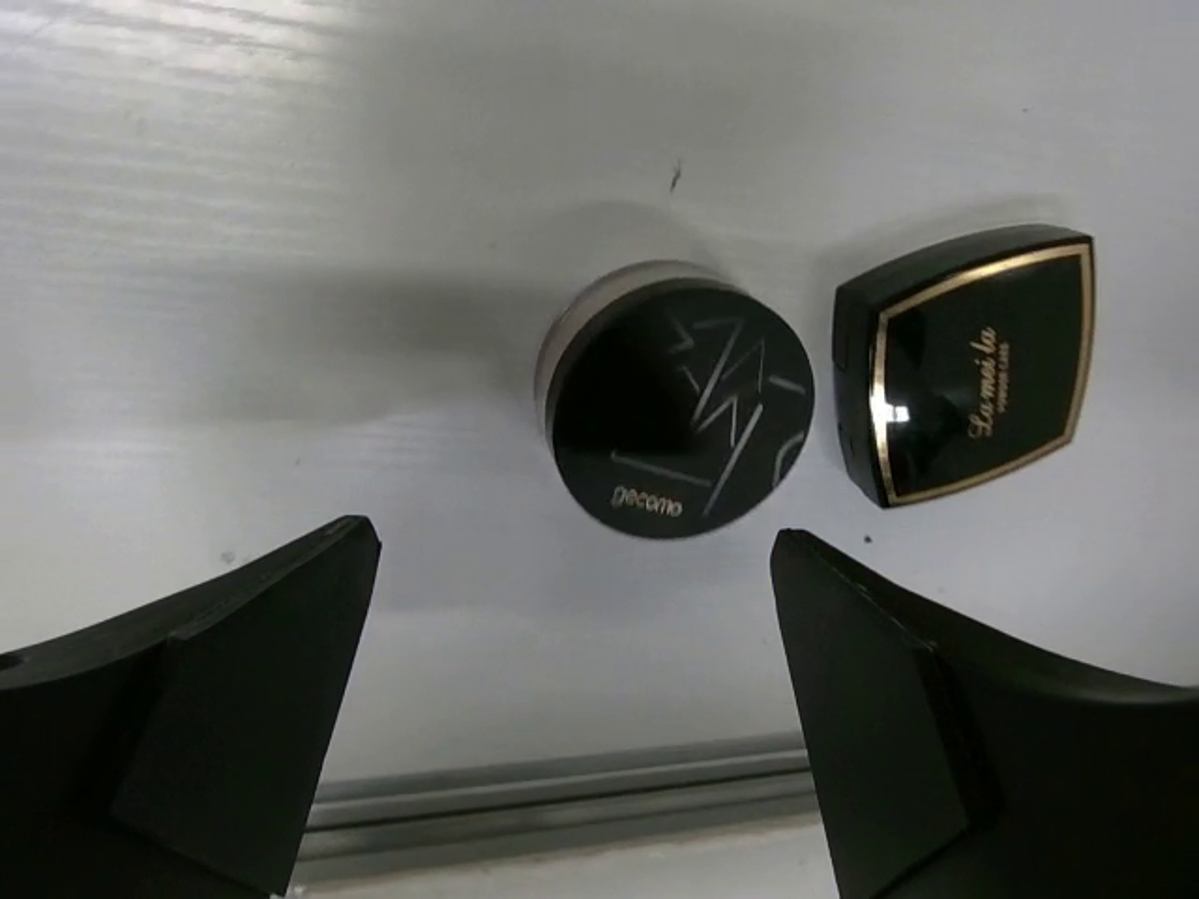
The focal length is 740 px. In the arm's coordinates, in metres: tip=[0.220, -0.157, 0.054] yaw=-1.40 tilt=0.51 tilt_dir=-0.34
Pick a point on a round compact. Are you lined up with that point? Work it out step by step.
Round compact: pixel (677, 392)
Where the gripper would land: (530, 448)
Error right in the picture ≈ 0.028 m
Error up in the picture ≈ 0.023 m
Picture right, in the arm's axes = (cos(yaw), sin(yaw)) = (cos(-1.40), sin(-1.40)) = (0.170, -0.985)
Picture up, in the arm's axes = (-sin(yaw), cos(yaw)) = (0.985, 0.170)
Move = error right * picture right + error up * picture up = 0.028 * (0.170, -0.985) + 0.023 * (0.985, 0.170) = (0.027, -0.024) m
Goal = tip + move = (0.220, -0.157) + (0.027, -0.024) = (0.247, -0.181) m
Length of the move = sqrt(0.027^2 + (-0.024)^2) = 0.036 m
Lined up (within 0.02 m)? 0.036 >= 0.02, so no
